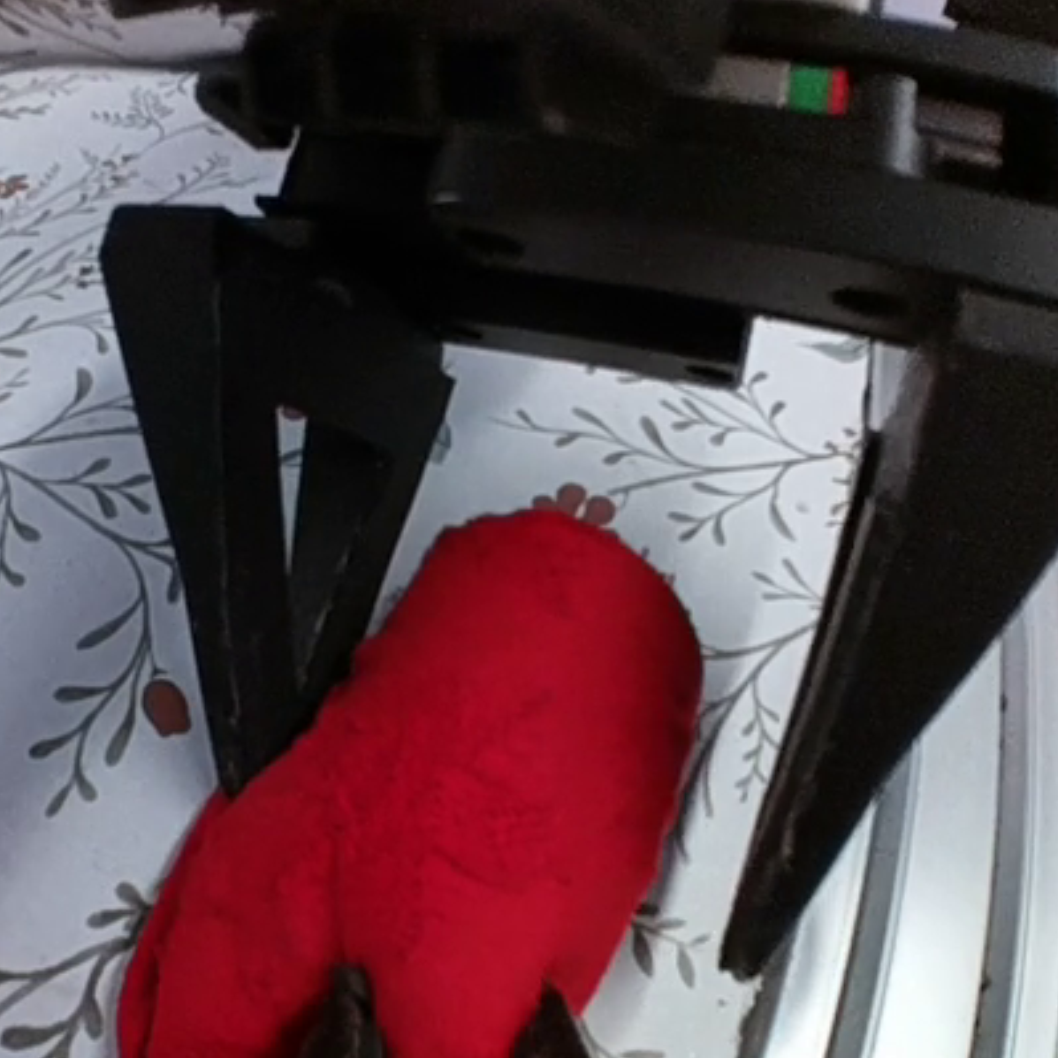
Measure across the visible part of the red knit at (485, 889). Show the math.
Physical span ≈ 4.7 cm
Opposite edges: (250, 785), (616, 948)
Span in the image = √((616 − 250)² + (948 − 785)²) = 401 px
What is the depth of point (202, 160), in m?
0.241
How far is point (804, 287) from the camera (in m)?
0.076
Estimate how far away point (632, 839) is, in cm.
9.8
